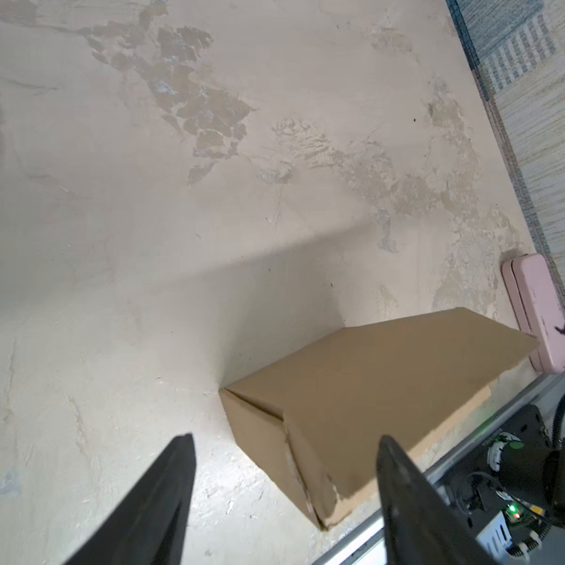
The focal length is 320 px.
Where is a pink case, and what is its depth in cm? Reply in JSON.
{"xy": [538, 313], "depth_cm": 45.7}
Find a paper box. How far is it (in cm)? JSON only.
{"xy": [362, 391], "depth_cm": 19.1}
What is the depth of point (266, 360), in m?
0.31
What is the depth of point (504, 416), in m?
0.43
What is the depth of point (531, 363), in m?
0.48
